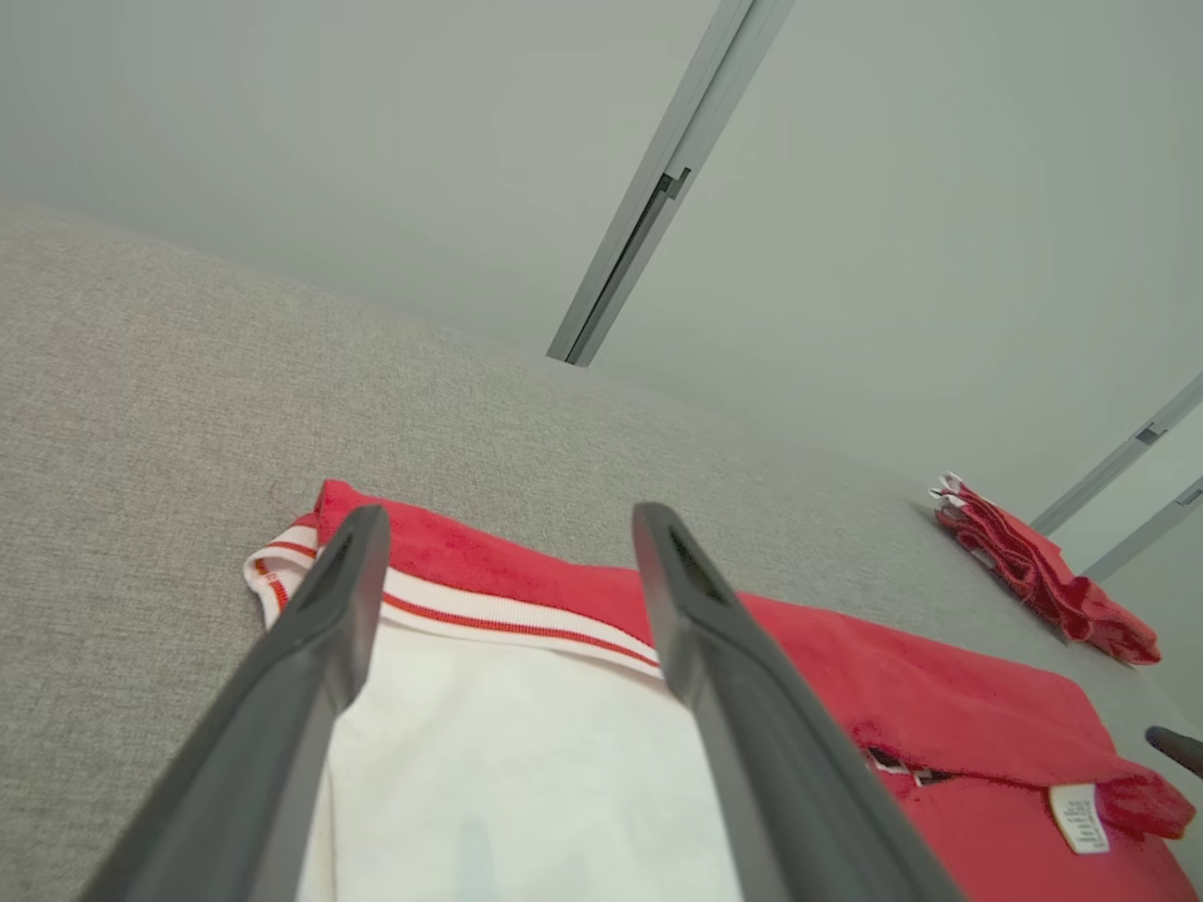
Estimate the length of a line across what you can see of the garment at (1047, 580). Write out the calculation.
Real span ≈ 21.2 cm
Edge pixels: (940, 486), (1143, 663)
Span in the image = √((1143 - 940)² + (663 - 486)²) = 269 px
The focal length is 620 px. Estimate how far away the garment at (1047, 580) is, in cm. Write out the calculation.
Distance from the camera = focal length · real span / span in the image = 620 · 21.2 / 269 = 48.9 cm
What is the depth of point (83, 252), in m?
0.327
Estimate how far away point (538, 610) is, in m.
0.225
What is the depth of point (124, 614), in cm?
17.7
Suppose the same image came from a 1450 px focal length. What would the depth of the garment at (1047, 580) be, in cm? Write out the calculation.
Distance from the camera = focal length · real span / span in the image = 1450 · 21.2 / 269 = 114.3 cm
